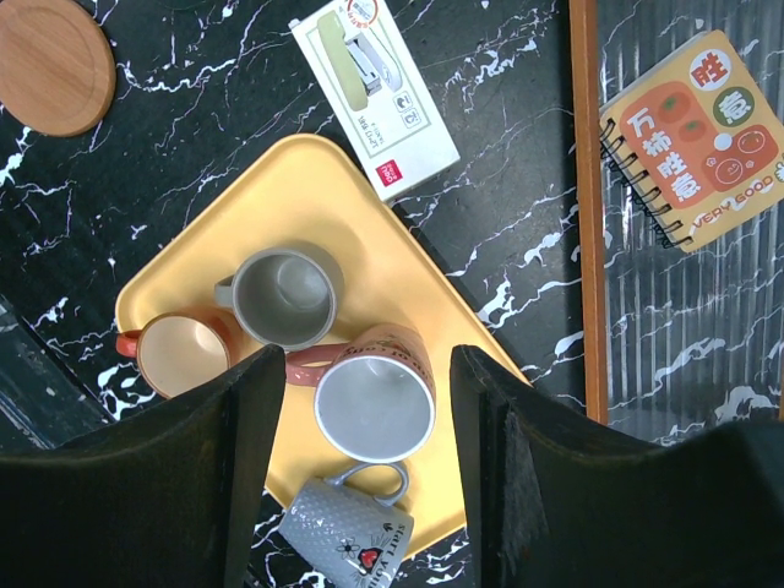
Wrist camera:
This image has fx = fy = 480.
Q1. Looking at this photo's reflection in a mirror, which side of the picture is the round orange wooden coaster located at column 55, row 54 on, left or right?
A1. right

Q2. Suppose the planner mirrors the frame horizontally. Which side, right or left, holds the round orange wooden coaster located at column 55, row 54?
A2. right

